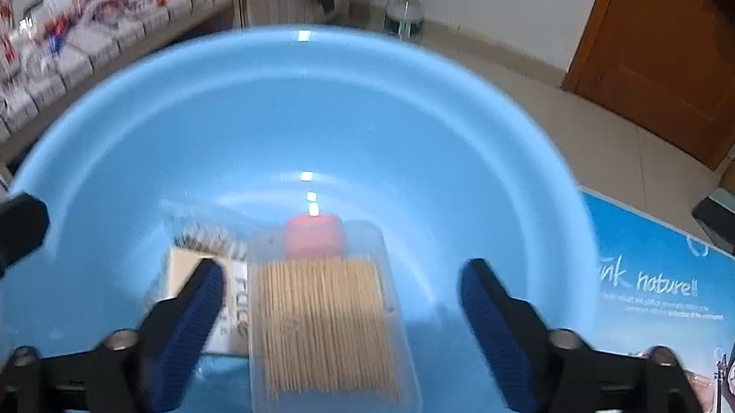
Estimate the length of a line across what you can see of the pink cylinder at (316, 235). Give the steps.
Real size ≈ 3.2 cm
Edges: (283, 237), (344, 235)
Apparent size = √((344 − 283)² + (237 − 235)²) = 61 px
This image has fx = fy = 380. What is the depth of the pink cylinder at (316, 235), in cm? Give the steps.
Distance = focal length × real size / apparent size = 380 × 3.2 / 61 = 19.9 cm
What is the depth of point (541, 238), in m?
0.140
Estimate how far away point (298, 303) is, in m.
0.150
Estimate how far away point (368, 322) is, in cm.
14.4
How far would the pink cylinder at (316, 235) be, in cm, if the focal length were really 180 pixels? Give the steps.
Distance = focal length × real size / apparent size = 180 × 3.2 / 61 = 9.4 cm
